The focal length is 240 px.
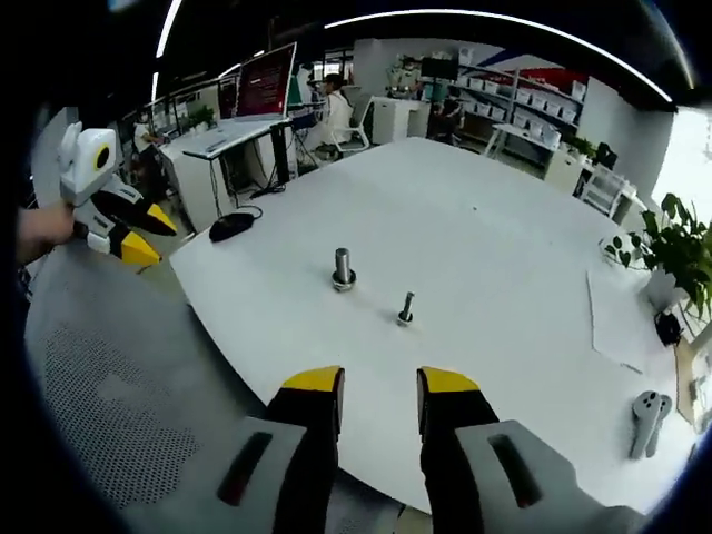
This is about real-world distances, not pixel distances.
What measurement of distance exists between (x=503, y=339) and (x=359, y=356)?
19.4cm

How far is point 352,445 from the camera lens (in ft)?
0.606

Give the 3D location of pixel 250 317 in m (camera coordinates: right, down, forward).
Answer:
(-0.169, 0.078, 0.301)

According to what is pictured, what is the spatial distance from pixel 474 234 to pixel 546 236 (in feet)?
0.717

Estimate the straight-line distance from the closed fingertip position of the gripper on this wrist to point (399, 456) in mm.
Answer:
149

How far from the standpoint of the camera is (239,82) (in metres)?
0.675

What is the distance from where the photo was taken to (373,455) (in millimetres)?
176

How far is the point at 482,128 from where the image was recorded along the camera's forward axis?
10.945ft

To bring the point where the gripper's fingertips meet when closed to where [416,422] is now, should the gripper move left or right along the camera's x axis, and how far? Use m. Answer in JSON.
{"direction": "right", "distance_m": 0.040}

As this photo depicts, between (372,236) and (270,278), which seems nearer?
(270,278)

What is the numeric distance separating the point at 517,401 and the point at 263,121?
912mm

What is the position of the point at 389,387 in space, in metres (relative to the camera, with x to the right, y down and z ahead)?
(0.025, 0.138, 0.233)

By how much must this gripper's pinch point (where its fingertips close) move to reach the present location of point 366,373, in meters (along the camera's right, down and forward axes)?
(-0.013, 0.071, 0.119)

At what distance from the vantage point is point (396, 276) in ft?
1.174

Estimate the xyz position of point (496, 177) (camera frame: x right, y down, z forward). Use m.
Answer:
(0.447, -0.299, 0.680)

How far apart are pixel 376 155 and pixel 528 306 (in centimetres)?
70.0

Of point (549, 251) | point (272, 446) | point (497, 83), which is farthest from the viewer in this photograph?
point (497, 83)

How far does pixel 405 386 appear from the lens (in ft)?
0.766

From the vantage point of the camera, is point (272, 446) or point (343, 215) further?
point (343, 215)

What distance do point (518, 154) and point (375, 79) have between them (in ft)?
9.948

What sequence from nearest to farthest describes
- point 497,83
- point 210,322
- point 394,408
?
point 394,408
point 210,322
point 497,83

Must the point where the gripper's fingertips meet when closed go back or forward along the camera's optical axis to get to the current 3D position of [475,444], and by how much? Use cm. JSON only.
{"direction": "back", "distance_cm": 8.0}

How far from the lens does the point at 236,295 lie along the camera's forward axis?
0.328 metres

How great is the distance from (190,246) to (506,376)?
63.8 centimetres

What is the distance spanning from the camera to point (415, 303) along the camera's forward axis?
1.048 ft

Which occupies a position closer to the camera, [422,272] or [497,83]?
[422,272]

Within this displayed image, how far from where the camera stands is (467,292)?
13.03 inches
